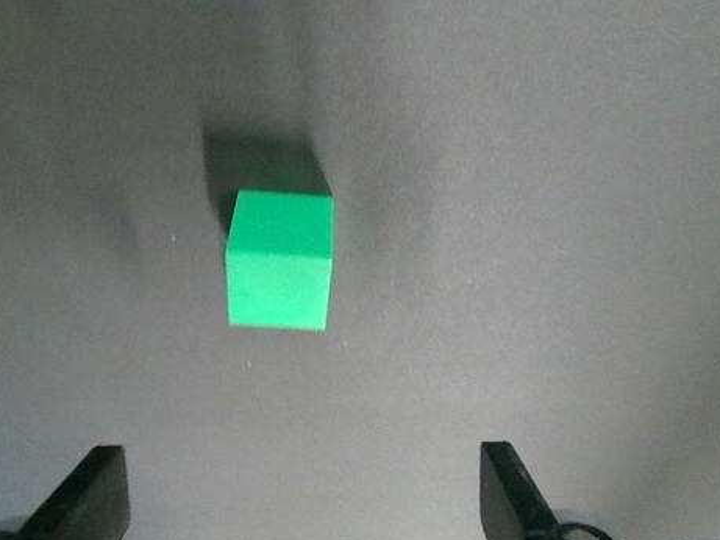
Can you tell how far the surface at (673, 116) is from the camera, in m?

Roughly 0.200 meters from the viewpoint.

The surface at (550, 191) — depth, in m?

0.220 meters, roughly.

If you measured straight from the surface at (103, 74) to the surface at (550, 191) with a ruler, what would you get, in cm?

It comes to 15.6 centimeters.

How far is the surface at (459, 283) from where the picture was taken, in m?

About 0.251 meters from the camera.

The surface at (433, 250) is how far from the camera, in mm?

It's 239 millimeters away.

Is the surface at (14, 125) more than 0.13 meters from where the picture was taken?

yes

